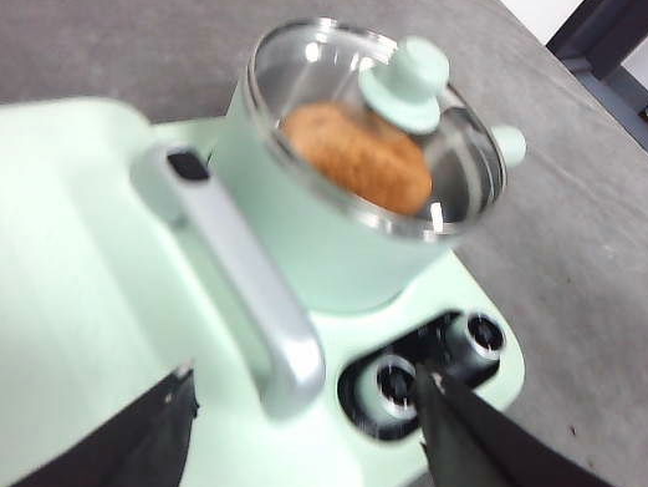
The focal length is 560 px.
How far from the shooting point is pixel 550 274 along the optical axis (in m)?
0.55

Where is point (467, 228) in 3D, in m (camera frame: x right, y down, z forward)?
(0.073, -0.008, 0.292)

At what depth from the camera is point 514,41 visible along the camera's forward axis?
86.0cm

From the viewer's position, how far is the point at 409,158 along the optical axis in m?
0.32

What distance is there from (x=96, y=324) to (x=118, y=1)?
0.38 meters

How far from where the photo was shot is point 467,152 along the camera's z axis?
0.35 metres

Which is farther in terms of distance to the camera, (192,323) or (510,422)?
(192,323)

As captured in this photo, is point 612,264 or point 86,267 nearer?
point 86,267

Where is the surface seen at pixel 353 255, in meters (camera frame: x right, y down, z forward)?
(0.015, 0.006, 0.283)

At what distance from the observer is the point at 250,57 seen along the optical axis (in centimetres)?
28.7

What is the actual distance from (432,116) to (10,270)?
0.21 m

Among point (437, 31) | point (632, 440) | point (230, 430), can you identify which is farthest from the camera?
point (437, 31)

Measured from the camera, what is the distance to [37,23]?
44.2cm

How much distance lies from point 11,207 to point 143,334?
0.270 feet

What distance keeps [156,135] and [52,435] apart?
0.567 feet

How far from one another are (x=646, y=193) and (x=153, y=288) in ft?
2.32

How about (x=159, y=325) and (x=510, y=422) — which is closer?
(x=510, y=422)

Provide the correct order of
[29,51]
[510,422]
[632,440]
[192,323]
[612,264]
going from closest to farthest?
[510,422], [192,323], [29,51], [632,440], [612,264]

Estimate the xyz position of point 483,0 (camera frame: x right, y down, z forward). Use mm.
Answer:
(250, -382, 902)

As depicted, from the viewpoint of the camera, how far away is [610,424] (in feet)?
1.53

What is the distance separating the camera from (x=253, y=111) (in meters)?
0.28

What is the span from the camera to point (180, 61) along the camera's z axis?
0.49m

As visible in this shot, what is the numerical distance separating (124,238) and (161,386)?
17.2cm
